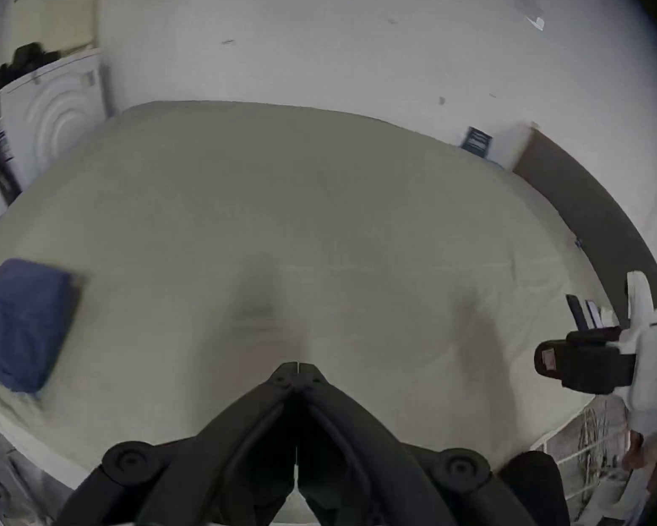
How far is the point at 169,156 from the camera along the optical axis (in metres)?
0.404

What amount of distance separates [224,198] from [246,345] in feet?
0.781

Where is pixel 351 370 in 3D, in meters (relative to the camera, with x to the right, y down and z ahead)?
(0.026, 0.112, 0.235)

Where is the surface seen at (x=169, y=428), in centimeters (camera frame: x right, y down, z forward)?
(-14.3, 15.6, 15.4)

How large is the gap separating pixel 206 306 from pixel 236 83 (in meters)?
1.020

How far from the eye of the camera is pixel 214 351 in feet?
0.695

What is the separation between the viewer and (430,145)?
0.861 metres

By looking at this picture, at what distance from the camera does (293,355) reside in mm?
232

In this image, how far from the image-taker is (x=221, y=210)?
330mm

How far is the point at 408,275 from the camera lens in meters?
0.337

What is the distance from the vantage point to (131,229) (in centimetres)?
26.8

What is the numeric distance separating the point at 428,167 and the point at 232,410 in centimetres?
74.2

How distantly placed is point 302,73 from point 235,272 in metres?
0.958

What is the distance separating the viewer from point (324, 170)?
1.524 ft

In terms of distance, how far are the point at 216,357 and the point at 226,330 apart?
0.105 feet

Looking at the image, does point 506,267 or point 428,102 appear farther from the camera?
point 428,102

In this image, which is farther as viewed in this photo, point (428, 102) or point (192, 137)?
point (428, 102)

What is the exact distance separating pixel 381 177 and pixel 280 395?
0.504m

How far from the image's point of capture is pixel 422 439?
20.3cm

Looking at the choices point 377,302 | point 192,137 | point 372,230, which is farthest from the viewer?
point 192,137

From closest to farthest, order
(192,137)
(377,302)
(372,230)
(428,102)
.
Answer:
(377,302), (372,230), (192,137), (428,102)

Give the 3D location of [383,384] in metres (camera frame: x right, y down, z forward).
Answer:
(0.061, 0.129, 0.232)
